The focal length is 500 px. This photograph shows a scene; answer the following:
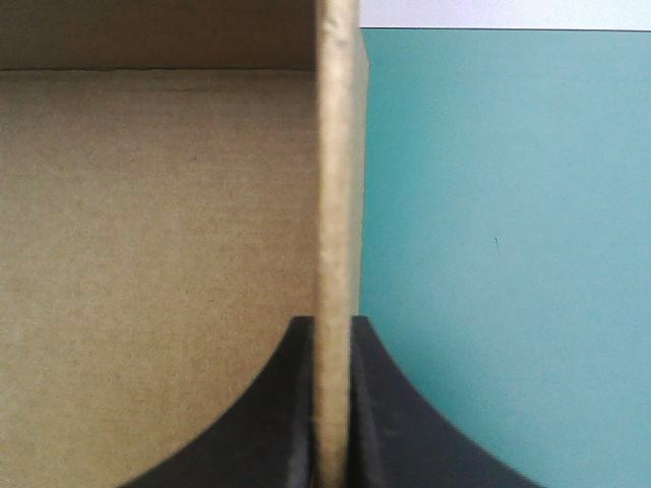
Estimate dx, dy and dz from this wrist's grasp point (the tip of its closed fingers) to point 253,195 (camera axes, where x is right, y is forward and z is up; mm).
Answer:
(-26, 52, 41)

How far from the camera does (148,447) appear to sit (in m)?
0.180

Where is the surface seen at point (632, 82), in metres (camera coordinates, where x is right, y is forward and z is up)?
(0.254, 0.418, 0.114)

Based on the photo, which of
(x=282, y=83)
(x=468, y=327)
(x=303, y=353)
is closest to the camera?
(x=303, y=353)

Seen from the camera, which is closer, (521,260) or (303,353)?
(303,353)

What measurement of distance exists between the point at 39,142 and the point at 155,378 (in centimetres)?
9.3

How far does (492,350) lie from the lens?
366 millimetres

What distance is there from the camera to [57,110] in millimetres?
179

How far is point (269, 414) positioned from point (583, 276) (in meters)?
0.352

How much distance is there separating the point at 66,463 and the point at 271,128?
0.141 m

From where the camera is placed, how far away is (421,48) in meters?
0.492

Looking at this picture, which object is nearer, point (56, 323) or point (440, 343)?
point (56, 323)

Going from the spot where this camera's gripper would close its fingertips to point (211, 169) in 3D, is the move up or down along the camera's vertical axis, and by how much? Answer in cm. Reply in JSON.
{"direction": "up", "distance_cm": 5.0}

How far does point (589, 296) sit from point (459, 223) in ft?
0.350

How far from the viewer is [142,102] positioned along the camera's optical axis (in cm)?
17.6

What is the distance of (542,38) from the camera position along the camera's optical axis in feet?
1.505

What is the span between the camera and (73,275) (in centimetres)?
18.0

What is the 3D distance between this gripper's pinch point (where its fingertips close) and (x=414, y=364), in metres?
0.273

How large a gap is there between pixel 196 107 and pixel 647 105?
1.267ft

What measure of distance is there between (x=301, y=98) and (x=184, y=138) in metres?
0.043

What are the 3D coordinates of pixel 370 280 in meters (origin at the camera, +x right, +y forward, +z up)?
(0.038, 0.412, -0.049)

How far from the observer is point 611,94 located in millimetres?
419

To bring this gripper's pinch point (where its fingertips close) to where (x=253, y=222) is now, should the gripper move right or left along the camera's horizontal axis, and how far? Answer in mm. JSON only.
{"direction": "left", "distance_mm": 26}

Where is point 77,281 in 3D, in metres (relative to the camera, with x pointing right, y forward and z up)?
(-0.088, 0.180, -0.022)

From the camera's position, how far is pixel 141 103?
0.176 m

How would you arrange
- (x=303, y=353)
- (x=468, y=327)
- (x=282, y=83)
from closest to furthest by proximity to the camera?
(x=303, y=353)
(x=282, y=83)
(x=468, y=327)

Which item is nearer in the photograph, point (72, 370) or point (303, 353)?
point (303, 353)
